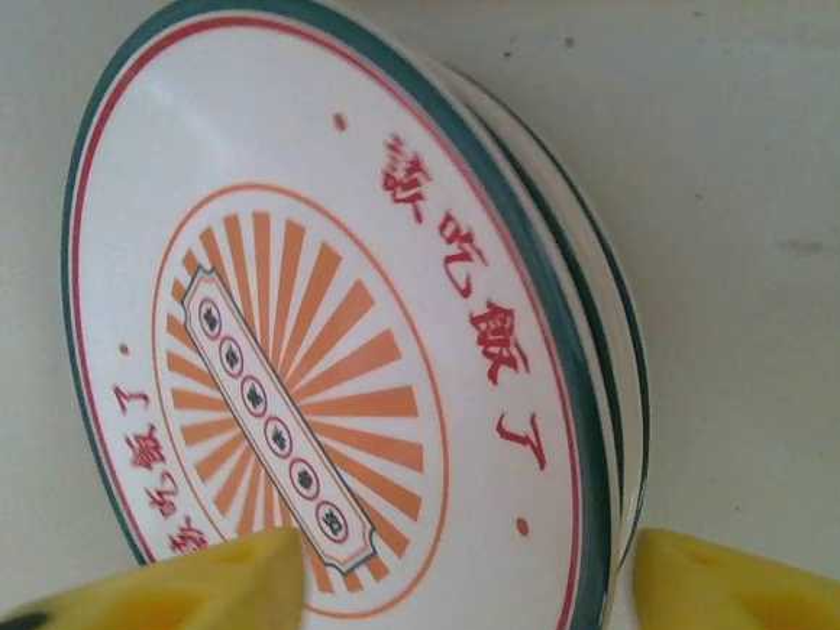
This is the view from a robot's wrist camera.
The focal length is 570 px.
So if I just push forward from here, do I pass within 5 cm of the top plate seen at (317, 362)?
yep

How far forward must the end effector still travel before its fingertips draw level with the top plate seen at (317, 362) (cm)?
4.7

